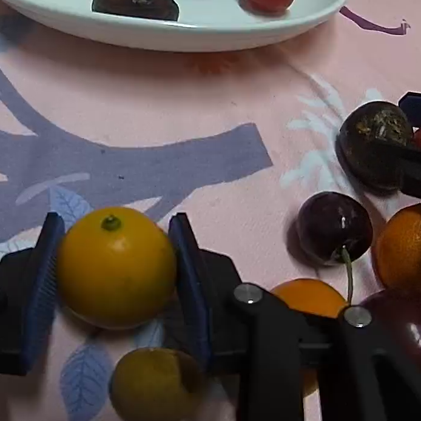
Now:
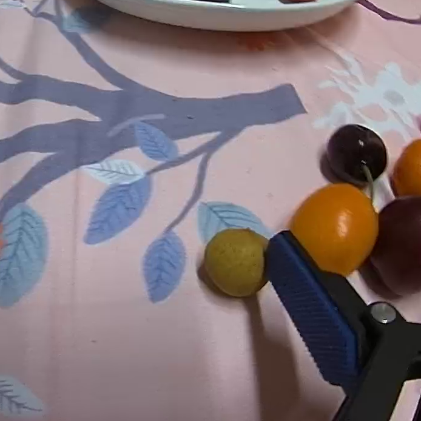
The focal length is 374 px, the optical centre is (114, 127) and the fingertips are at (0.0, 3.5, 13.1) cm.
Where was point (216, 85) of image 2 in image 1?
[158, 127]
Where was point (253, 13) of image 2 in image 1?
[207, 33]
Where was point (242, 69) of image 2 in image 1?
[192, 103]
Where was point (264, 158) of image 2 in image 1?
[216, 233]
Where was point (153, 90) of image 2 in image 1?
[77, 136]
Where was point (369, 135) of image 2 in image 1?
[351, 208]
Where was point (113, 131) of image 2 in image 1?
[23, 198]
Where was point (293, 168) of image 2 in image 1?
[253, 246]
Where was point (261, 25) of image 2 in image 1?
[217, 46]
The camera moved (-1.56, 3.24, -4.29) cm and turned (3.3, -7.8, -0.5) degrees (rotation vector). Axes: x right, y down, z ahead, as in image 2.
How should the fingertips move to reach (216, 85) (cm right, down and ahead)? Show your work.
In image 1: (158, 127)
Lens distortion: small
With the camera's turn undone = (158, 127) rotated by (-3.3, 7.8, 0.5) degrees = (211, 149)
Disparity in y = 149 - 85 = 64 px
Pixels from centre = 149 - 127 = 22 px
Depth = (focal length * move down - pixels from centre * move ahead) / disparity = (374 * 3.24 - 22 * (-4.29)) / 64 = (1211.76 - (-94.38)) / 64 = 1306.14 / 64 = 20.4 cm
Right of the camera ~ 5.7 cm
Down from the camera ~ -2.4 cm
From the fingertips = (right, down, depth) - fingertips = (5.7, -2.4, 20.4) - (0.0, 3.5, 13.1) = (5.7, -5.9, 7.3) cm
Between the fingers? no
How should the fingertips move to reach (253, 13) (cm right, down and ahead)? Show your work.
In image 1: (207, 33)
Lens distortion: too large to triangulate
Depth by eye ~ 18.5 cm
Right of the camera ~ 7.5 cm
Down from the camera ~ -6.2 cm
From the fingertips = (right, down, depth) - fingertips = (7.5, -6.2, 18.5) - (0.0, 3.5, 13.1) = (7.5, -9.7, 5.4) cm
Between the fingers? no
